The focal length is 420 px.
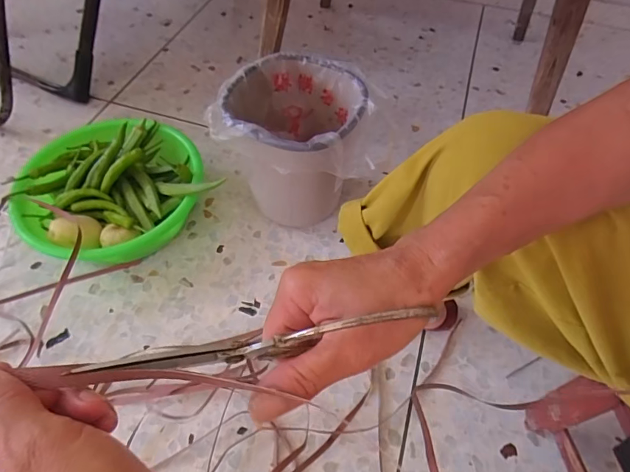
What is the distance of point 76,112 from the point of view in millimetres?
1049

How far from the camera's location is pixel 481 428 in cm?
66.0

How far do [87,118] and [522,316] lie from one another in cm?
106.0

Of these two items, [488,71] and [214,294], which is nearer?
[214,294]

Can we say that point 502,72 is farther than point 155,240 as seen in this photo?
Yes

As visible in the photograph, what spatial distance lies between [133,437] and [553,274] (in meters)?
0.61

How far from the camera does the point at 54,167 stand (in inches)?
31.40

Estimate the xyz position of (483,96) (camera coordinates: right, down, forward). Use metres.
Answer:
(0.461, -0.384, 1.131)

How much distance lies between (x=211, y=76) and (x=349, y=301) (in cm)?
110.5

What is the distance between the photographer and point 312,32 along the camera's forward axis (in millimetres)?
1293

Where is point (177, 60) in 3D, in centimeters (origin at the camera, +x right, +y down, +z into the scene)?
(-40.1, -51.0, 119.7)

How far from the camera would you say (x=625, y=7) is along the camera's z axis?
1.35 m

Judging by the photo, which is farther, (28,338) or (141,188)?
(141,188)

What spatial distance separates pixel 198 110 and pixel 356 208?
2.348ft

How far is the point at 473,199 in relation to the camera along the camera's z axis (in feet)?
0.84

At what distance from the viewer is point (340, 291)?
0.22m

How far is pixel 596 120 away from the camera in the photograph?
27.7 centimetres

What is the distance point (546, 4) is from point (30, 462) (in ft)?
5.70

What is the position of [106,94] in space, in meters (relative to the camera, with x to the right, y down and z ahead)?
(-0.558, -0.379, 1.104)

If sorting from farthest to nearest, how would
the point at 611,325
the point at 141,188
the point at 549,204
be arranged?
the point at 141,188 > the point at 611,325 > the point at 549,204

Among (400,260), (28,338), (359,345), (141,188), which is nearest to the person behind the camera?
(359,345)

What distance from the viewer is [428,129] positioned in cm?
105.4

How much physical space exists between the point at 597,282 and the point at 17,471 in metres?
0.37
